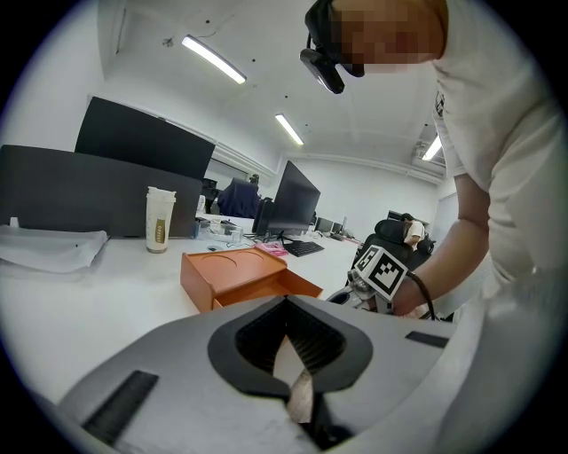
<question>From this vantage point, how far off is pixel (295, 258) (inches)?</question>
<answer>26.8 in</answer>
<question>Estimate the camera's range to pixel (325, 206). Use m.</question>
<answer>3.879 m</answer>
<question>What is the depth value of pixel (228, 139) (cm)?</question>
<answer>303.5 cm</answer>
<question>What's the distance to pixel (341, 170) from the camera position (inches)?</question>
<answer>145.4 in</answer>
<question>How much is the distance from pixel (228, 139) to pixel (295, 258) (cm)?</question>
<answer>376.5 cm</answer>
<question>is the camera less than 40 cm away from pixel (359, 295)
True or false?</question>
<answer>true</answer>
